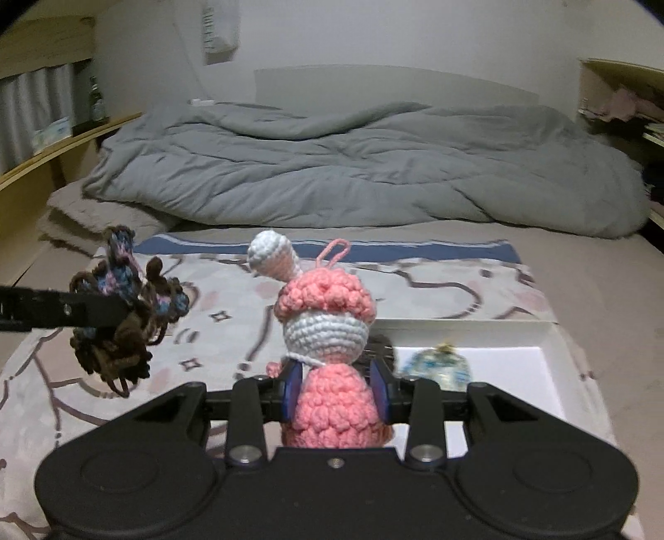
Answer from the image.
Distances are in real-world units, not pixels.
pixel <580, 367> / pixel <306, 94> distance	117.4 cm
relative depth pixel <533, 77> wrt pixel <580, 367>	54.5 cm
pixel <138, 159> observed depth	63.6 cm
pixel <602, 332> distance from pixel <533, 77>	110.0 cm
pixel <602, 332> farther than pixel <346, 397> by	29.1 cm
lens-to-pixel <306, 94> distance	100.1 cm
straight-line distance pixel <371, 418> to pixel <138, 159>	84.9 cm
depth at pixel <371, 418>	10.7 cm
